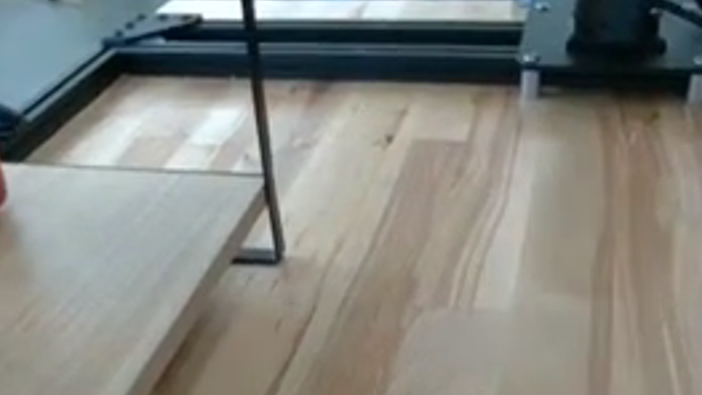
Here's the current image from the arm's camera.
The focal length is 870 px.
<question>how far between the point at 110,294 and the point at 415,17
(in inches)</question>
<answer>Approximately 18.1 in.</answer>
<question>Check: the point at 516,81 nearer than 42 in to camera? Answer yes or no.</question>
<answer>Yes.</answer>
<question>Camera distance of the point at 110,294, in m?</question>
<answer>Approximately 0.340 m.</answer>
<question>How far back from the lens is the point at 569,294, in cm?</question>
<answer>Approximately 38.9 cm.</answer>
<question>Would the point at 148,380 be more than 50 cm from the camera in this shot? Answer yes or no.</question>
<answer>No.</answer>
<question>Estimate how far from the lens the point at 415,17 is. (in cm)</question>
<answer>Approximately 73.4 cm.</answer>
